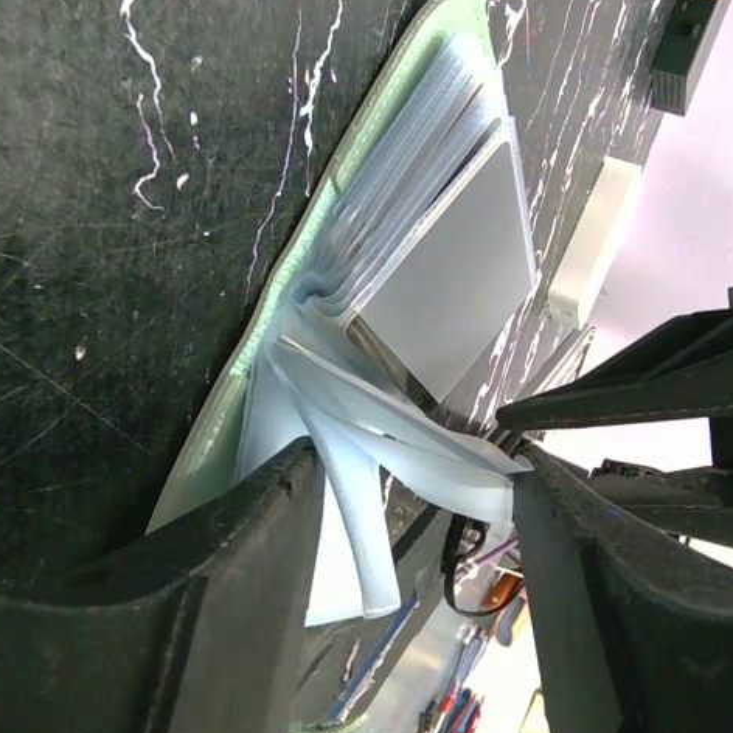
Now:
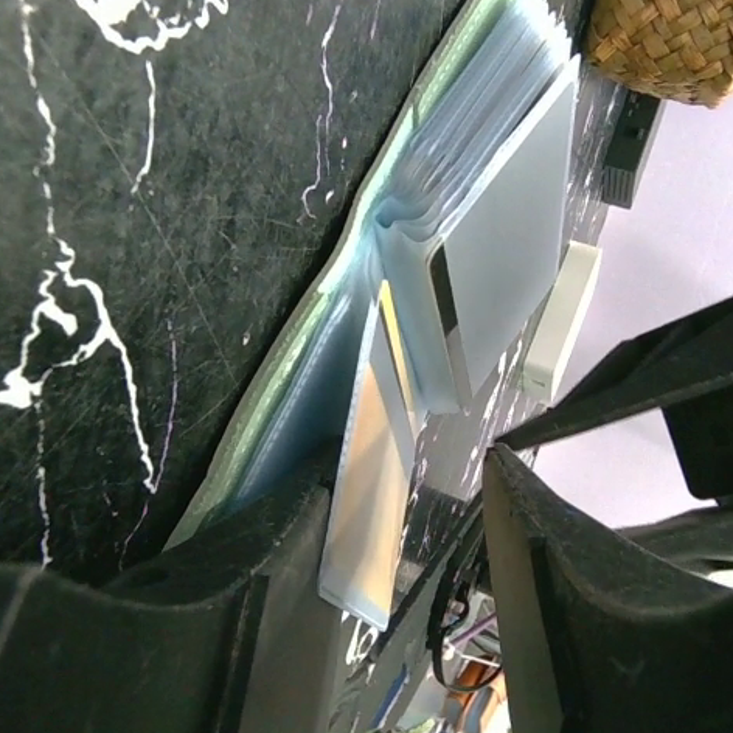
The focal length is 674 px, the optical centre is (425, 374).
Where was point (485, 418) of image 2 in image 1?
[495, 355]
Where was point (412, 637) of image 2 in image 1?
[422, 565]
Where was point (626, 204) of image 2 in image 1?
[680, 110]
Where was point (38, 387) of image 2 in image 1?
out of view
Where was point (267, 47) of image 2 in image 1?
[18, 30]
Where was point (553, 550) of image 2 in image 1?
on the gripper
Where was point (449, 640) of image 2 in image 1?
[469, 563]
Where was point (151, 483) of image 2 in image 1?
out of view
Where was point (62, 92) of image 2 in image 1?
out of view
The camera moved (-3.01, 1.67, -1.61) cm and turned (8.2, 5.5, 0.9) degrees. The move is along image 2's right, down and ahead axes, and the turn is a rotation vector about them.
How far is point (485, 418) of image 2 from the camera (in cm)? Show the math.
Match in image 1: (495, 355)
Lens distortion: small
Corrected for the turn = (495, 355) rotated by (-8.2, -5.5, -0.9) degrees = (431, 451)
Shift in x = 431 - 485 = -54 px
Pixels from centre = 431 - 425 = 6 px
Depth = (focal length × move right - pixels from centre × move ahead) / shift = (674 × (-3.01) - 6 × (-1.61)) / (-54) = (-2028.74 - (-9.66)) / (-54) = -2019.08 / (-54) = 37.4 cm
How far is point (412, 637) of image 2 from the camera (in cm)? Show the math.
Match in image 1: (422, 565)
Lens distortion: small
Corrected for the turn = (422, 565) rotated by (-8.2, -5.5, -0.9) degrees = (359, 676)
Shift in x = 359 - 412 = -53 px
Pixels from centre = 359 - 425 = -66 px
Depth = (focal length × move right - pixels from centre × move ahead) / shift = (674 × (-3.01) - (-66) × (-1.61)) / (-53) = (-2028.74 - 106.26) / (-53) = -2135 / (-53) = 40.3 cm
